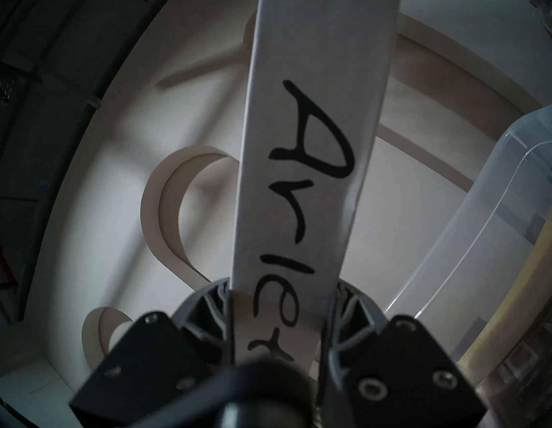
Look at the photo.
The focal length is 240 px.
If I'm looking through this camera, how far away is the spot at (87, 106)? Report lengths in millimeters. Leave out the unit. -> 1580
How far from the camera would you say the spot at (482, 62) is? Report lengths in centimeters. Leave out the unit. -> 108.1
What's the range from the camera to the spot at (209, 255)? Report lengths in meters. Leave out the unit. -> 1.587
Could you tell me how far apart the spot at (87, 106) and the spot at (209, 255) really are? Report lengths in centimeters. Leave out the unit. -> 150.0
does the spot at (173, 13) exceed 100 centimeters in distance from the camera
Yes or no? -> yes
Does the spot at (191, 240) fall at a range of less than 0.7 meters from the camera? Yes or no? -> no
